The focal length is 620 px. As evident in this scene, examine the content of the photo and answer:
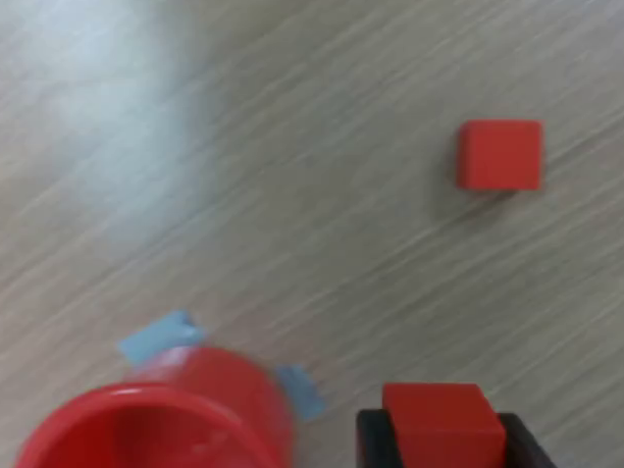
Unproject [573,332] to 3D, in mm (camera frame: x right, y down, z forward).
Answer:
(108, 41, 259)

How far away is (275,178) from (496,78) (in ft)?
0.317

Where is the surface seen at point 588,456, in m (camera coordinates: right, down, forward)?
(0.116, 0.094, 0.265)

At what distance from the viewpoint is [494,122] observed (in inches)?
8.87

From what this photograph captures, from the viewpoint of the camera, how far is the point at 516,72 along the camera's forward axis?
9.77 inches

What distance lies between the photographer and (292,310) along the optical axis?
26.4cm

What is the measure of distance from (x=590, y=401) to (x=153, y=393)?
180 millimetres

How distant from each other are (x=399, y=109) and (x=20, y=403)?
0.206 metres

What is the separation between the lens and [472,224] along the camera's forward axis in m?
0.256

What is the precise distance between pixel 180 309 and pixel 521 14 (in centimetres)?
18.2

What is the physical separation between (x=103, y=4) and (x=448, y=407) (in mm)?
206

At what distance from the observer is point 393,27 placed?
249 mm

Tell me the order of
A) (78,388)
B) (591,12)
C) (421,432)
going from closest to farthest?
(421,432)
(591,12)
(78,388)

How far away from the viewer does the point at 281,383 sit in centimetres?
26.7

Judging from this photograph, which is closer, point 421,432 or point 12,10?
point 421,432

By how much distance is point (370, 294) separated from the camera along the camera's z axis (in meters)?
0.261

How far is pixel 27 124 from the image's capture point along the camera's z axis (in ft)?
0.855

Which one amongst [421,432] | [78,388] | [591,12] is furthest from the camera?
[78,388]

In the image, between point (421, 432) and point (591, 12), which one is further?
point (591, 12)

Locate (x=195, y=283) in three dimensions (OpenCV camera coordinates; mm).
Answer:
(-50, 21, 265)

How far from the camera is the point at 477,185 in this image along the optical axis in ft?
0.749

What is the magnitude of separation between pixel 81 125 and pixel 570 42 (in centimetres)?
19.9

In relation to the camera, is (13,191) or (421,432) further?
(13,191)
